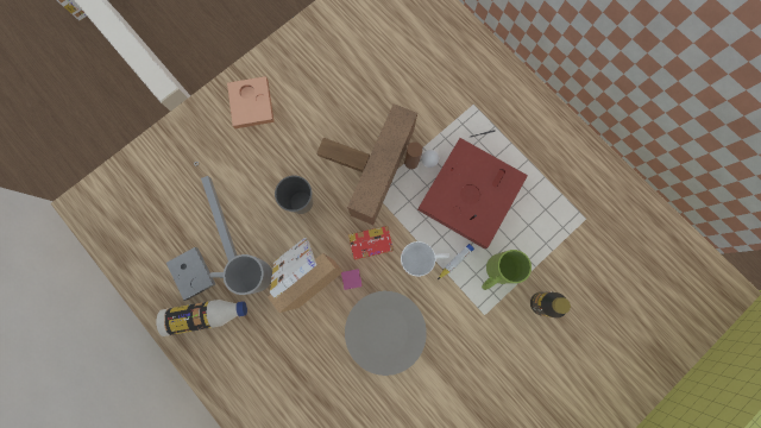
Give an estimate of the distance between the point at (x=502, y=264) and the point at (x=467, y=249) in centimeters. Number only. 8.5
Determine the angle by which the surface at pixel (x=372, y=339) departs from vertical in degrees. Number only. 90
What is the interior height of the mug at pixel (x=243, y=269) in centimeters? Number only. 8.6
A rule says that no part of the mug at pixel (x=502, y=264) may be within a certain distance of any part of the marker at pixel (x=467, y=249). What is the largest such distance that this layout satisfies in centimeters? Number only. 4.0
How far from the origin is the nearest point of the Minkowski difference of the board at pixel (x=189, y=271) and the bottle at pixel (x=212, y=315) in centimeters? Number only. 1.3
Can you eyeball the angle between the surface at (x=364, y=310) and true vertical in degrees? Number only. 68
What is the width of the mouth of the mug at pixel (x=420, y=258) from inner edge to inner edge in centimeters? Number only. 6.8
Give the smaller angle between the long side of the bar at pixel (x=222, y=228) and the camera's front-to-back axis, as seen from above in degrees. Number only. 23
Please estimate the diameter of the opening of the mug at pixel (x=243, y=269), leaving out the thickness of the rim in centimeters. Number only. 7.2
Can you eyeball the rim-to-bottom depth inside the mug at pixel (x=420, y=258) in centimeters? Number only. 6.0
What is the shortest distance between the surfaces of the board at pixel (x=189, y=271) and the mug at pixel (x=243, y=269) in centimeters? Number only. 2.4
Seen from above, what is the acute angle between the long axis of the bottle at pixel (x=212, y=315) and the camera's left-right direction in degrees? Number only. 10
